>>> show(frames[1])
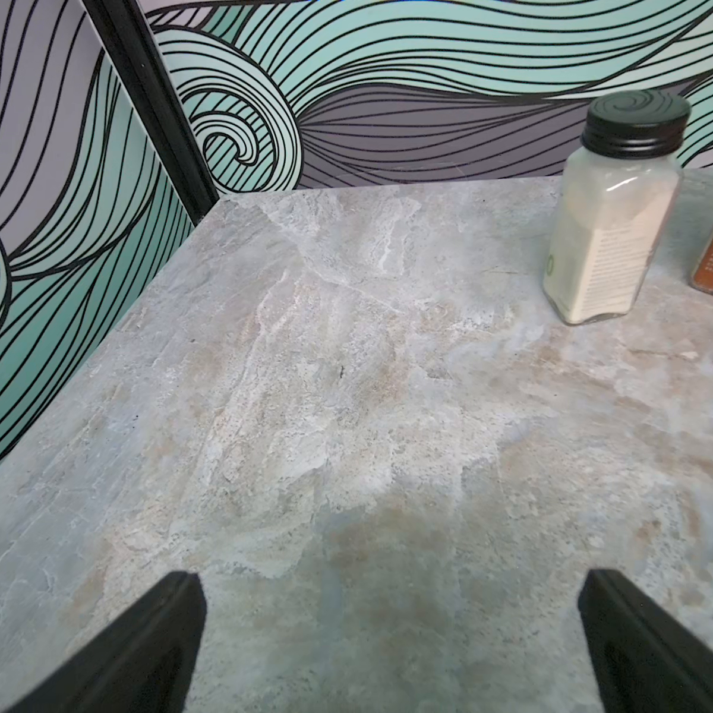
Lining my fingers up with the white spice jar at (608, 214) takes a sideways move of 10.6 centimeters to the right.
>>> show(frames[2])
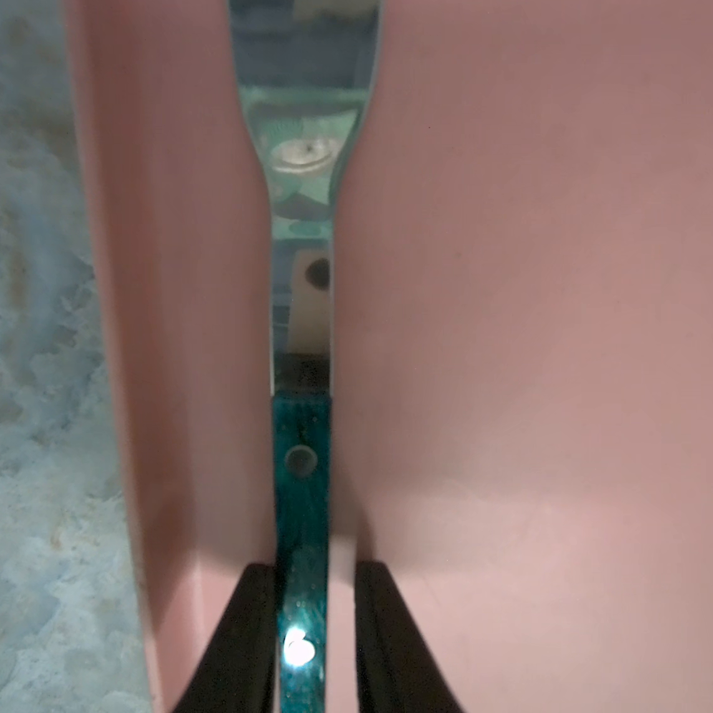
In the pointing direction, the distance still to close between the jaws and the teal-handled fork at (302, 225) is 1.4 centimeters.
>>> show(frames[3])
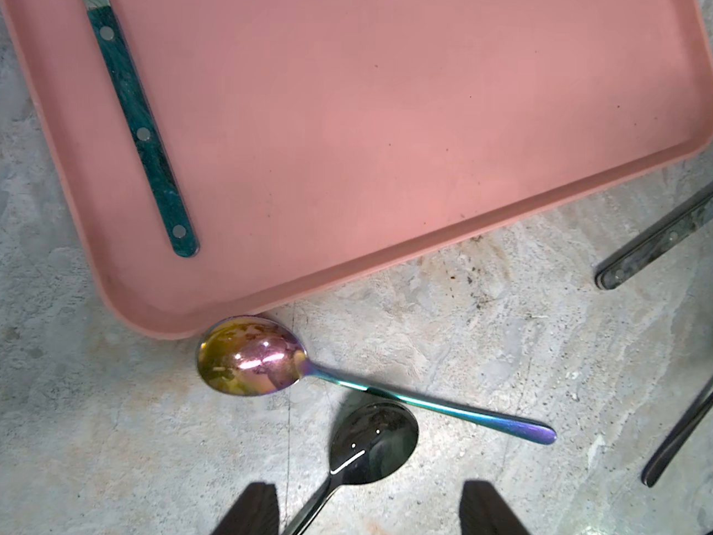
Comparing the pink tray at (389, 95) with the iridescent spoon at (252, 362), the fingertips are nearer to the iridescent spoon.
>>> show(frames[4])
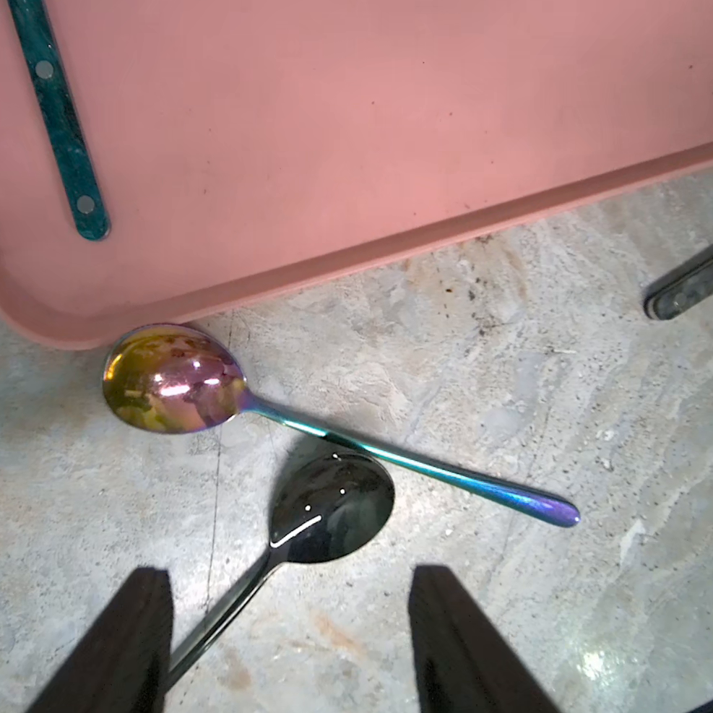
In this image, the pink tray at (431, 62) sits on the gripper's right.
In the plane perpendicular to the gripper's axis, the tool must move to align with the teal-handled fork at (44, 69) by 9.0 centimeters to the left and 8.2 centimeters up.
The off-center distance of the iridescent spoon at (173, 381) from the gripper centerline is 4.1 centimeters to the left.
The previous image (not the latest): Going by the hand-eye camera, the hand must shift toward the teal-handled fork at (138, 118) up.
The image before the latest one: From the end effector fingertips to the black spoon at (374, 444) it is 9.7 centimeters.
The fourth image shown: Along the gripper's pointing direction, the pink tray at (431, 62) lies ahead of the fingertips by 16.6 centimeters.
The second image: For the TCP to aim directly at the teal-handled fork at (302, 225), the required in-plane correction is 0.2 centimeters to the left and 7.2 centimeters up.
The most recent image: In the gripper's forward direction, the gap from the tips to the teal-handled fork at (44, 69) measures 13.4 centimeters.
